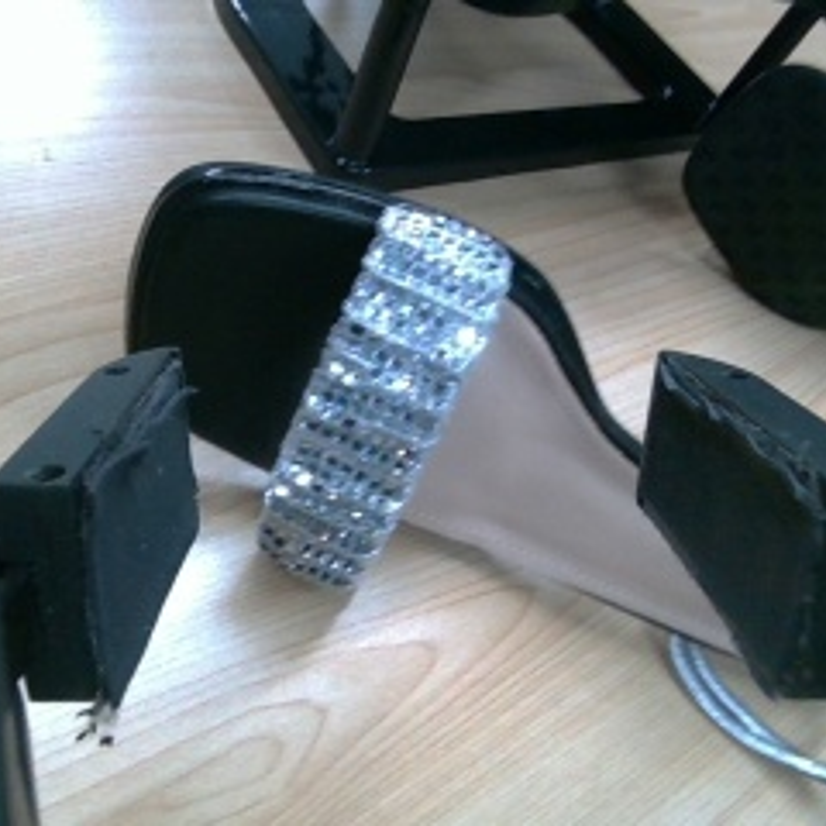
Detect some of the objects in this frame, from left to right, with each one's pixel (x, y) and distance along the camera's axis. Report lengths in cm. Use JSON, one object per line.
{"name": "black metal rack", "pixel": [339, 115], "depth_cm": 30.5}
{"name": "black rhinestone sandal", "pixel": [387, 359], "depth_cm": 15.3}

